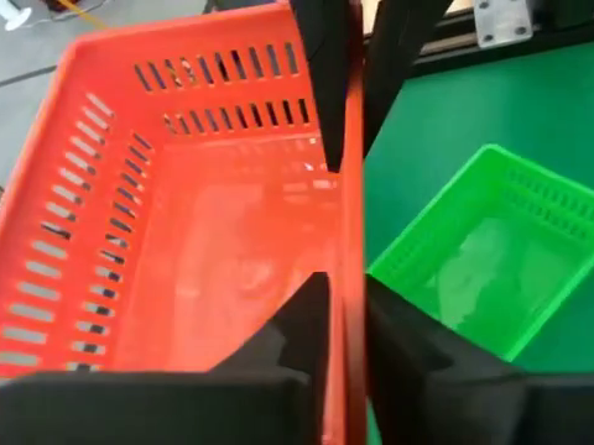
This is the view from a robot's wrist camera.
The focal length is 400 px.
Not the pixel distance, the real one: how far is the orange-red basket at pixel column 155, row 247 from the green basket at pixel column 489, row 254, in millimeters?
263

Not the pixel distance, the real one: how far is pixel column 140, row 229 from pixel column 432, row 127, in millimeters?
313

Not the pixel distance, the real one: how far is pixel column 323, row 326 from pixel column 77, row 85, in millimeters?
165

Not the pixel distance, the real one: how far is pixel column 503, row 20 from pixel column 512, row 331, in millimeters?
317

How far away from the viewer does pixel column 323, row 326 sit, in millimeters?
73

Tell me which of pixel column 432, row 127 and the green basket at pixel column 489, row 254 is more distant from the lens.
pixel column 432, row 127

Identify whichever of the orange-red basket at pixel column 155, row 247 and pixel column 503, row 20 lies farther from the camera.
pixel column 503, row 20

